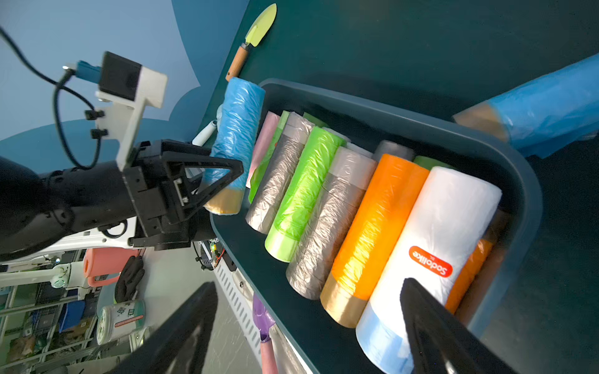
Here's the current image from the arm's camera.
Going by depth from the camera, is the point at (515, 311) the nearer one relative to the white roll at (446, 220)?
No.
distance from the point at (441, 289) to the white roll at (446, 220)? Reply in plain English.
My estimate is 4.4 cm.
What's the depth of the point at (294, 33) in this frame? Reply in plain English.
Close to 41.2 cm.
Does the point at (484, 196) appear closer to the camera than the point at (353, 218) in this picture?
Yes.
